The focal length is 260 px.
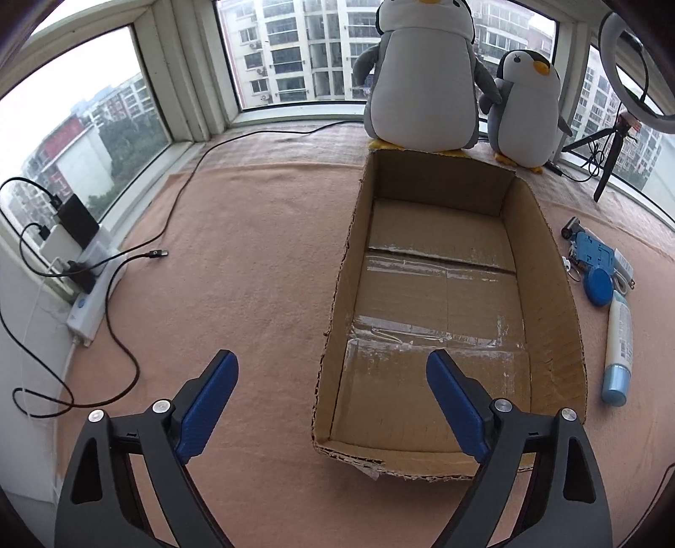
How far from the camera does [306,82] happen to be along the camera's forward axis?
0.420 meters

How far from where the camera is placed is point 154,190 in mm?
340

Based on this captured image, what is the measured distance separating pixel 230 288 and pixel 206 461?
0.509 feet

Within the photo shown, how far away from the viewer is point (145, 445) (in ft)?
0.154

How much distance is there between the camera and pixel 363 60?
275mm

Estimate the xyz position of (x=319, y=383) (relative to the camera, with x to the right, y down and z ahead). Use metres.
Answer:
(-0.007, 0.050, 0.120)

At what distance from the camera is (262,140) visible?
0.402 m

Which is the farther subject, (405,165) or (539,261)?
(405,165)

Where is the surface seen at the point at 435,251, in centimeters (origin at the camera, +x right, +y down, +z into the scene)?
(9.3, -2.7, 22.7)

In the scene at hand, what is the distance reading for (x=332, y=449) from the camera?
0.336 feet

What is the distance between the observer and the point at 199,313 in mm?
216

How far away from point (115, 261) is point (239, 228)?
172mm

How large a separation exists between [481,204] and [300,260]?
0.206m

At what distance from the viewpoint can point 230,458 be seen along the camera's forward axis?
0.148m

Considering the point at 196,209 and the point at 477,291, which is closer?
the point at 477,291

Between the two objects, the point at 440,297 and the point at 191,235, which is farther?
the point at 191,235

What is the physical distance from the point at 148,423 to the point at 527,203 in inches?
12.08

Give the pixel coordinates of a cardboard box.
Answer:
[561,295]
